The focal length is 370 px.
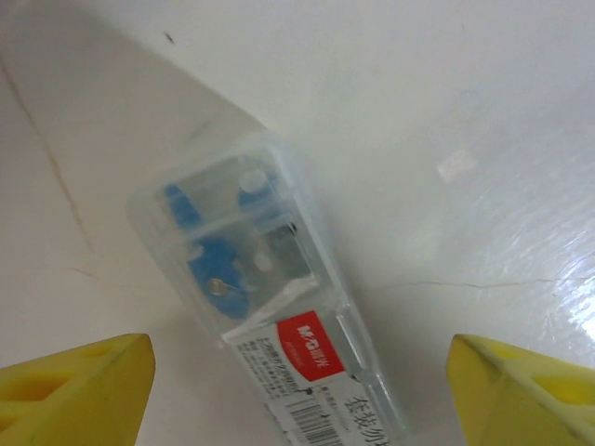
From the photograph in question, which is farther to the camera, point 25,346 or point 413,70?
point 25,346

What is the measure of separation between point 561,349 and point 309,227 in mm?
97

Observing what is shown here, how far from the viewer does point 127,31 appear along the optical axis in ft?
0.275

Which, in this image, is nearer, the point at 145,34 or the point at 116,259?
the point at 145,34

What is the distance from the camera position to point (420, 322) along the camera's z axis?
0.119 metres

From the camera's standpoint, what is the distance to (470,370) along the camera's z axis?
3.28 inches

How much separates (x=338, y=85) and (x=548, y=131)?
0.056 m

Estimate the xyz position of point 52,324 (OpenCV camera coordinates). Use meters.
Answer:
(-0.081, 0.034, 0.120)

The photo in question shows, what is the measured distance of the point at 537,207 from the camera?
0.102 m

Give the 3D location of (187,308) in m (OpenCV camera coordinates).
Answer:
(-0.035, 0.027, 0.117)

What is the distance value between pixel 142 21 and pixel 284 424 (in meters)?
0.124

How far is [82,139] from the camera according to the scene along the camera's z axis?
0.095 m

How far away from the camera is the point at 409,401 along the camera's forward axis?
13.4cm

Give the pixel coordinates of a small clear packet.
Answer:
[271,308]

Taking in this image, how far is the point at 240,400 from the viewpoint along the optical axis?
0.440 ft

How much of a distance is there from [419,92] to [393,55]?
0.011 meters

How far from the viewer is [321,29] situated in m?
0.084

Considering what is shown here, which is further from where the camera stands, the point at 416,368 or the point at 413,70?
the point at 416,368
